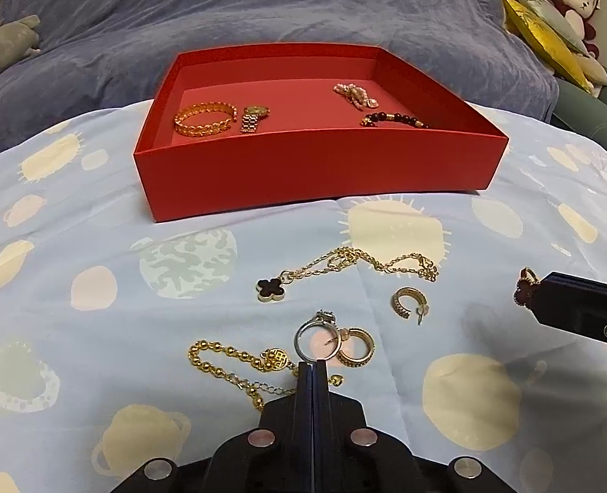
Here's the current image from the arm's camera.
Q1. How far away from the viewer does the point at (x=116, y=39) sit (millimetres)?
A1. about 668 millimeters

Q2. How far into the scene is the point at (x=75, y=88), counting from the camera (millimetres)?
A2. about 576 millimeters

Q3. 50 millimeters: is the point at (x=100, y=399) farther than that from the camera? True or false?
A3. true

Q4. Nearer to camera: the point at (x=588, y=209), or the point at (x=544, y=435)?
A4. the point at (x=544, y=435)

